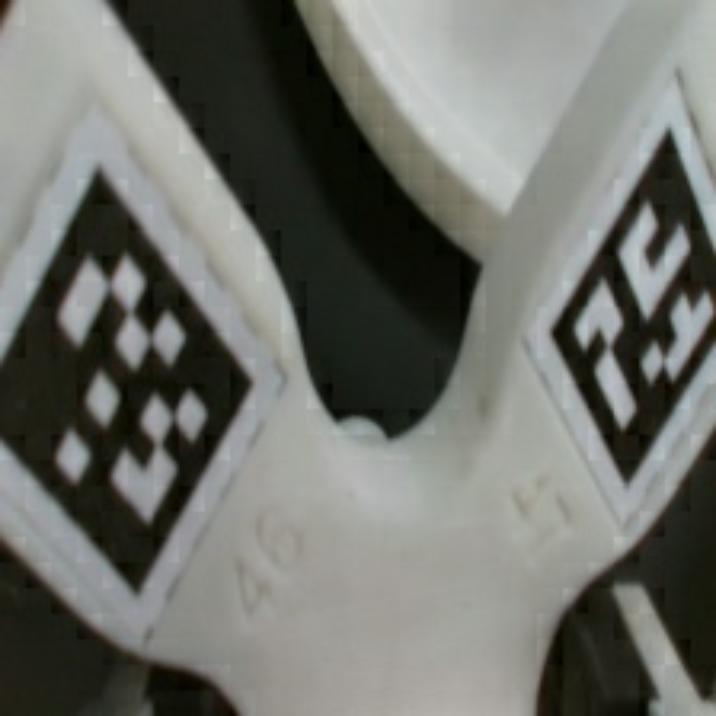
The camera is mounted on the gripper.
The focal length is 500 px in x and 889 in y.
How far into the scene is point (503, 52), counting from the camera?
Point (503, 52) appears at a camera distance of 12.0 cm.
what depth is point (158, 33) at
Judging by eye, point (158, 33) is 11.7 cm from the camera.
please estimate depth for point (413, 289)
The range from the camera to point (413, 289) is 11.9 cm.
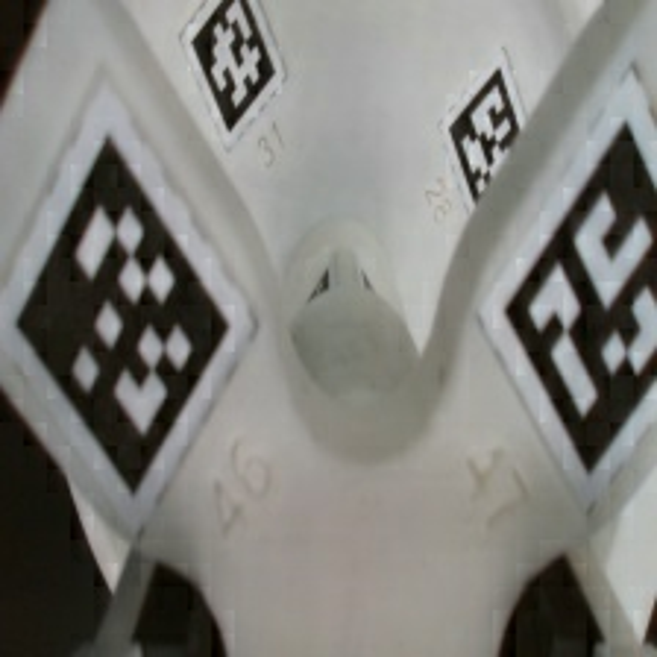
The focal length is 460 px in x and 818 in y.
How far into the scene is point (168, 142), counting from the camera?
Point (168, 142) appears at a camera distance of 4.8 cm.
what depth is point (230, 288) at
Judging by eye, point (230, 288) is 5.0 cm from the camera.
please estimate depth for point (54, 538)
The range from the camera to point (54, 538) is 19.0 cm.
